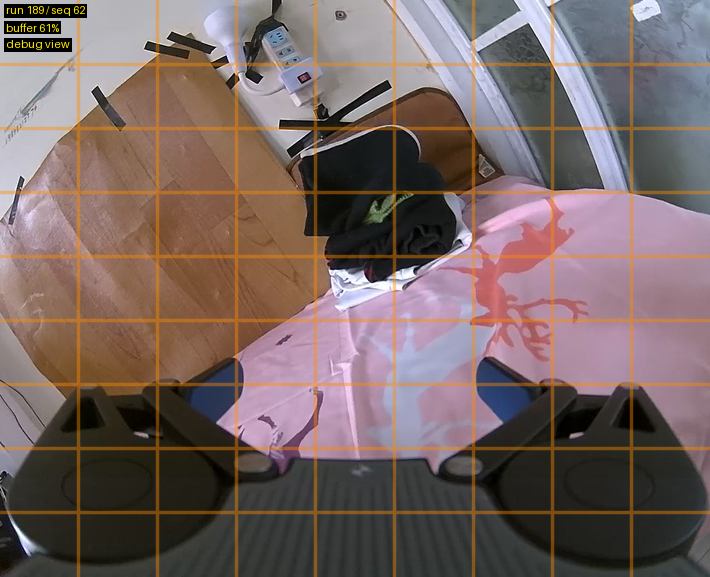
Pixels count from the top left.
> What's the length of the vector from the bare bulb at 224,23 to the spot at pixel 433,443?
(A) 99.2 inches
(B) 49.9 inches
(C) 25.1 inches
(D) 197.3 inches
C
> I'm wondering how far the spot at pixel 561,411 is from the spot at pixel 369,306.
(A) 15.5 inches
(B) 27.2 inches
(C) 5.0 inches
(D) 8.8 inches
A
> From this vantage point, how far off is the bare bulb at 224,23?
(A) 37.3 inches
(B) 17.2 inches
B
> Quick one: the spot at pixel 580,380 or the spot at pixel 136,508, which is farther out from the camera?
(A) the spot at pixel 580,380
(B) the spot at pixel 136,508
A
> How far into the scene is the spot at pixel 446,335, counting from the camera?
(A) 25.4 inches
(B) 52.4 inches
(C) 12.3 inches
C
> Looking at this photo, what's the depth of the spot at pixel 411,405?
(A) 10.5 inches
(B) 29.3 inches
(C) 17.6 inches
A
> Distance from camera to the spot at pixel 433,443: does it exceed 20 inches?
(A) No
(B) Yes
A
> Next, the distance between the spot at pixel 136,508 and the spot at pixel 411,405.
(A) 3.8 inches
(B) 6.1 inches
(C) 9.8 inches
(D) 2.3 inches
C
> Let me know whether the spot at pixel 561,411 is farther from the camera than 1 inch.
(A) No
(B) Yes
B
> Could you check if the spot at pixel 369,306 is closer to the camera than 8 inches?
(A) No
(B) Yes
A
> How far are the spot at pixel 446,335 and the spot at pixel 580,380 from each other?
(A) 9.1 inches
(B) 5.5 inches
B
